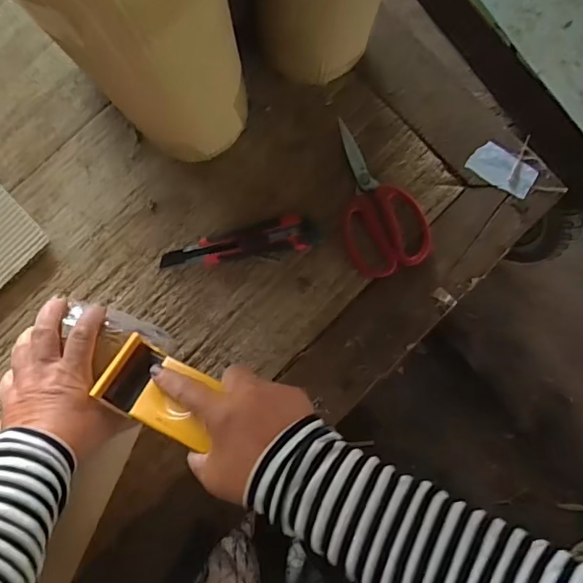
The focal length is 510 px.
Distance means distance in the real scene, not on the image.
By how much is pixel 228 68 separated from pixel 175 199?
0.192 metres

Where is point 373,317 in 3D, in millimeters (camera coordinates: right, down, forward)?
(99, 32, 613)

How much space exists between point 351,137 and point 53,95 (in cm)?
35.9

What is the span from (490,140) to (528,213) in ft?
0.334

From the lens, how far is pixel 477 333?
4.061 feet

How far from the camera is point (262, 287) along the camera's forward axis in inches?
23.76

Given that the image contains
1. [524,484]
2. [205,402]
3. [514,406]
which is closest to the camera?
[205,402]

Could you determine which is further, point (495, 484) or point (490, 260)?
point (495, 484)

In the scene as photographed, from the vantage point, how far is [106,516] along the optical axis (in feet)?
1.901

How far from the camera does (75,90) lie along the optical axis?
60.5 centimetres

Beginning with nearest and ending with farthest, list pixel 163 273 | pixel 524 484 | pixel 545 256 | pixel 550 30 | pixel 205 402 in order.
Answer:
1. pixel 205 402
2. pixel 163 273
3. pixel 550 30
4. pixel 545 256
5. pixel 524 484

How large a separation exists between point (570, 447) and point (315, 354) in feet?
3.367

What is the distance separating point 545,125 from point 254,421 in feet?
2.482

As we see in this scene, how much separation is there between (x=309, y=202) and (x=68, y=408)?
339mm

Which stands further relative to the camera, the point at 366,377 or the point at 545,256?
the point at 545,256

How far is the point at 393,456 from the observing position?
1189 mm

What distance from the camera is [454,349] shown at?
127.8cm

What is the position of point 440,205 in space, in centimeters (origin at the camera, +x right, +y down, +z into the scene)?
(17.7, -10.3, 60.6)

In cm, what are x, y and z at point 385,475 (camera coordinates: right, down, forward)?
(6.4, 12.7, 35.0)

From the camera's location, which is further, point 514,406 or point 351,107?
point 514,406

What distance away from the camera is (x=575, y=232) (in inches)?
38.53

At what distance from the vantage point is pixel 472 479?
1.323 meters

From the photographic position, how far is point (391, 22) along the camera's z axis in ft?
1.996
